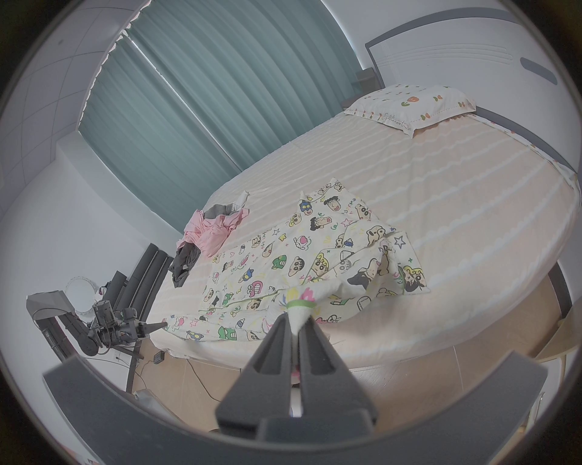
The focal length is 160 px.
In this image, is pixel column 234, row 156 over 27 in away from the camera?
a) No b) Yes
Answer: b
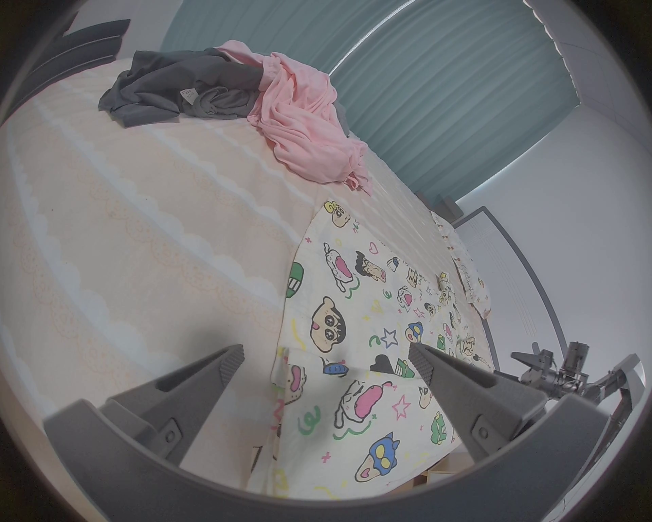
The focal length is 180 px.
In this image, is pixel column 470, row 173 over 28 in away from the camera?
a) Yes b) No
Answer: a
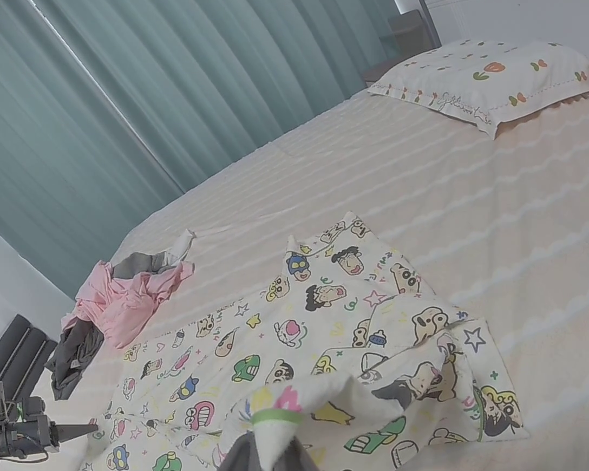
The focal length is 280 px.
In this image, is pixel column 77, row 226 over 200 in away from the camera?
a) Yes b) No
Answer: b
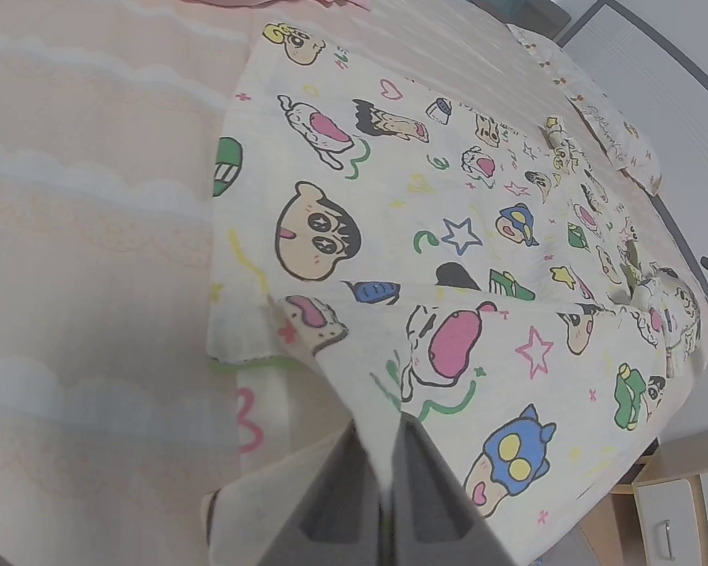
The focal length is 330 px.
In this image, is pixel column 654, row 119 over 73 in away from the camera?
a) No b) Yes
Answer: a
